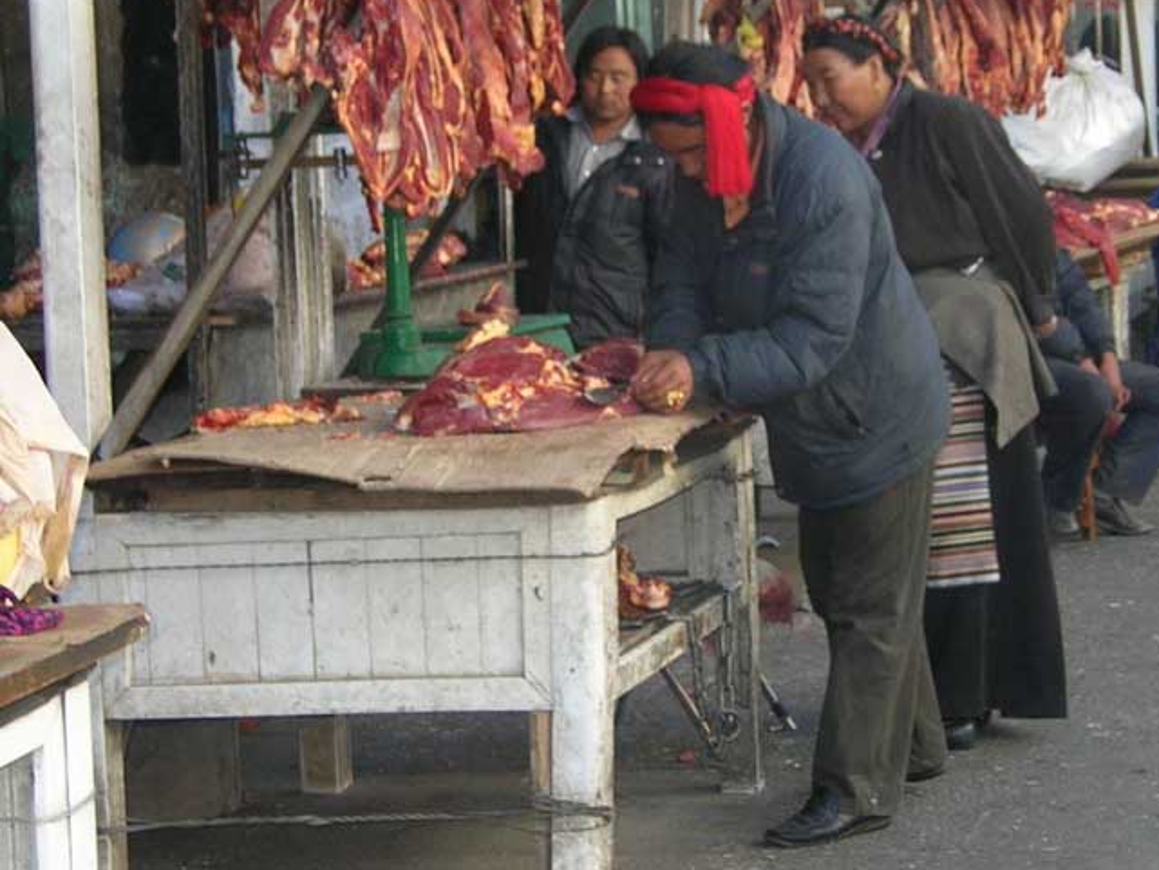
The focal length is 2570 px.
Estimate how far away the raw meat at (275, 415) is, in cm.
560.2
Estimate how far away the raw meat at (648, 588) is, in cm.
570.3
